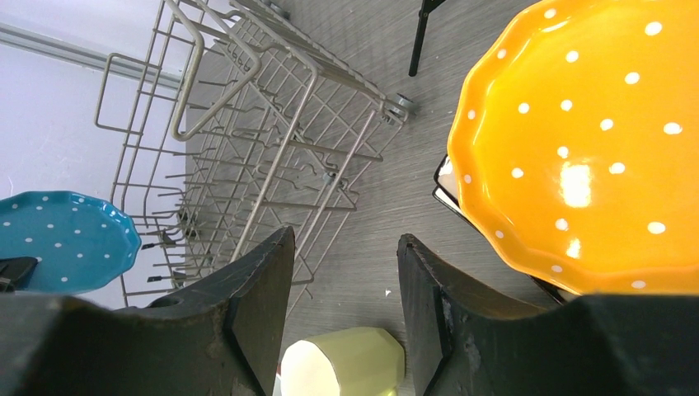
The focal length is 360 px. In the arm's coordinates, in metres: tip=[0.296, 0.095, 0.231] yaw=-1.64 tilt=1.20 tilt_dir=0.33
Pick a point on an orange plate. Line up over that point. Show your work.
Orange plate: pixel (574, 138)
Where the gripper would land: (495, 246)
Error right in the picture ~ 0.052 m
Error up in the picture ~ 0.069 m
Picture right, in the arm's axes = (cos(yaw), sin(yaw)) = (cos(-1.64), sin(-1.64)) = (-0.069, -0.998)
Picture up, in the arm's axes = (-sin(yaw), cos(yaw)) = (0.998, -0.069)
Move = error right * picture right + error up * picture up = 0.052 * (-0.069, -0.998) + 0.069 * (0.998, -0.069) = (0.065, -0.057) m
Target = tip + move = (0.296, 0.095) + (0.065, -0.057) = (0.361, 0.038) m
Distance to move = sqrt(0.065**2 + (-0.057)**2) = 0.086 m
Lined up before moving (within 0.02 m)? 0.086 >= 0.02, so no
